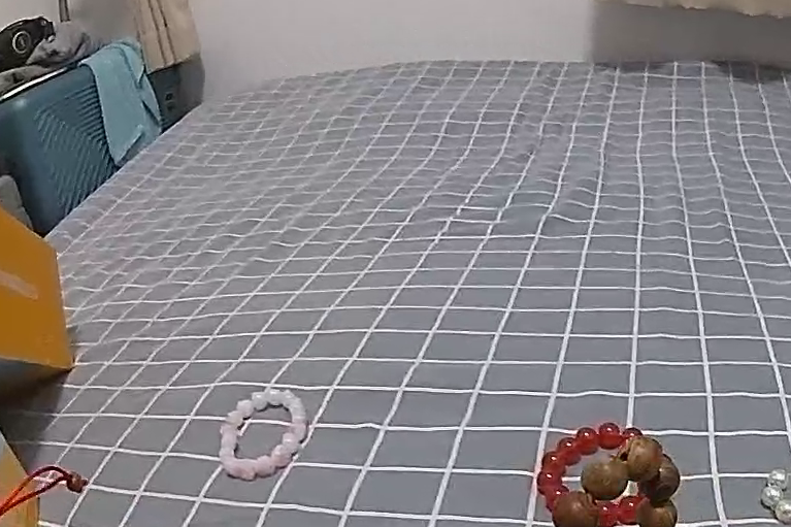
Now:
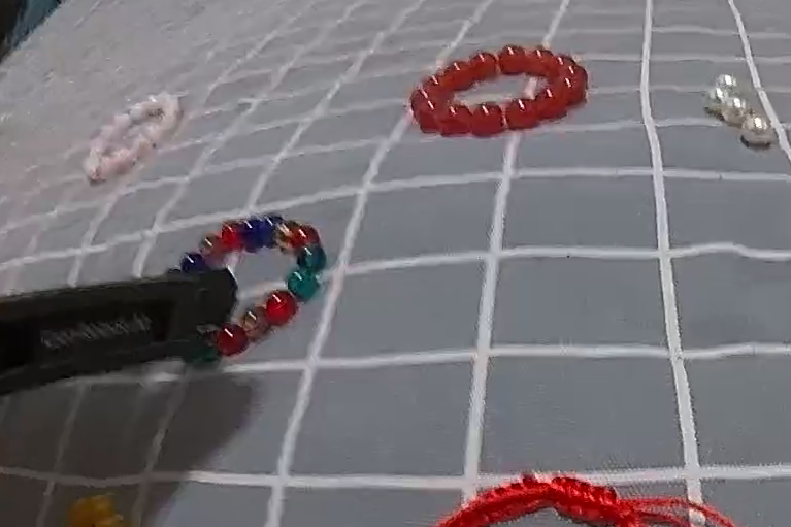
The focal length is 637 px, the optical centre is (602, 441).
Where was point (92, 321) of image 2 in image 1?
moved
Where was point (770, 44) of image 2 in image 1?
out of view
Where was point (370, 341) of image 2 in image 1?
out of view
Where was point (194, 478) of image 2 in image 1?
out of view
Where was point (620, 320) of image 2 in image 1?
out of view
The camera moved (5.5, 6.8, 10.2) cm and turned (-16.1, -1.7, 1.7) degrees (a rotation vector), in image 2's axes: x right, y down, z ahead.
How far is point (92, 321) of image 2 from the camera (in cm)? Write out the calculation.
In image 1: it moved, so can't triangulate
Depth by eye ≈ 10.9 cm
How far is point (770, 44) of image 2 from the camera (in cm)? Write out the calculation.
In image 1: out of view, so can't triangulate
Depth by eye ≈ 27.2 cm
